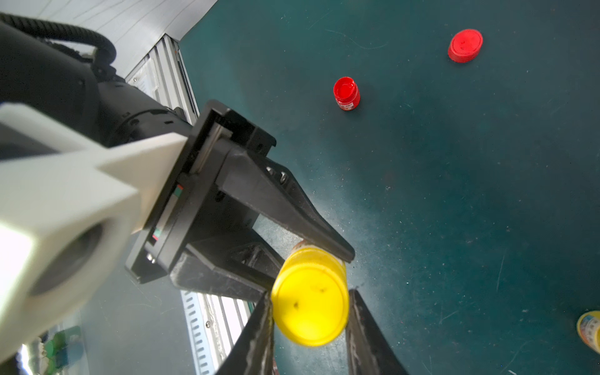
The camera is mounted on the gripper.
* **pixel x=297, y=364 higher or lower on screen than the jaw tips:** Lower
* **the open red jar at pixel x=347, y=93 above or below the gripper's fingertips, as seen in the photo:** Above
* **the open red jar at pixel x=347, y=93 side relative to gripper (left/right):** Right
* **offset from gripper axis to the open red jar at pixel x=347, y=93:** 5.6 cm to the right / 6.1 cm up
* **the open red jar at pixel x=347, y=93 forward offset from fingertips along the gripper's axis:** 25.3 cm
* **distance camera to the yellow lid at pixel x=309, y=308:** 8.4 cm
